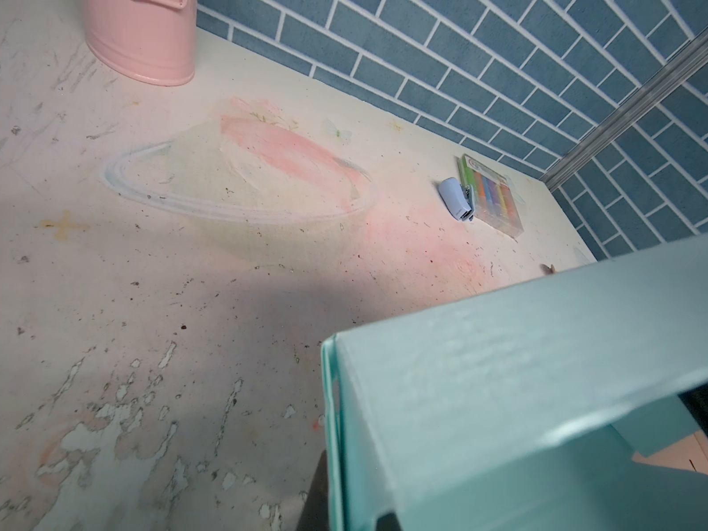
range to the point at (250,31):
18 inches.
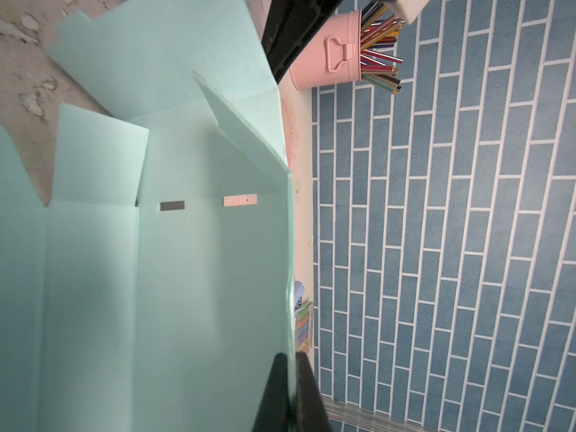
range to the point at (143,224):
6 inches.
